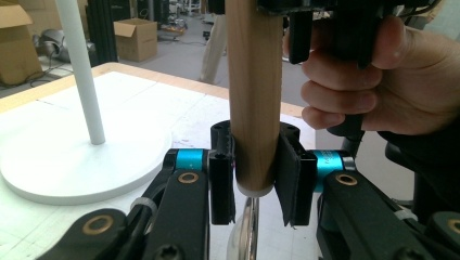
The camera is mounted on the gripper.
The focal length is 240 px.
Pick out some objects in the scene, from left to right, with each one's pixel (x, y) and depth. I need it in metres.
white round stand: [54, 160], 0.289 m
cardboard box: [136, 38], 2.323 m

